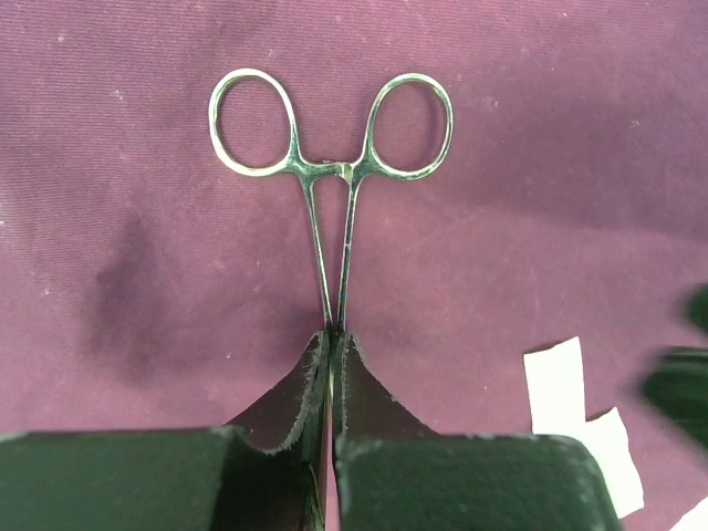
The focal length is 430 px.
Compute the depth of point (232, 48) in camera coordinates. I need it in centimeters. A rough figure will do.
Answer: 11 cm
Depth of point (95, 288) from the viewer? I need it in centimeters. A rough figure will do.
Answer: 13 cm
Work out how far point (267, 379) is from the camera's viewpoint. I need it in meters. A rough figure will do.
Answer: 0.16 m
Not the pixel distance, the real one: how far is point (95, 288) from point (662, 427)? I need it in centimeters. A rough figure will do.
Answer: 24 cm
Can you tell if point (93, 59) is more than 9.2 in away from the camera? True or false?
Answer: False
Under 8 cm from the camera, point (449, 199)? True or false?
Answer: False
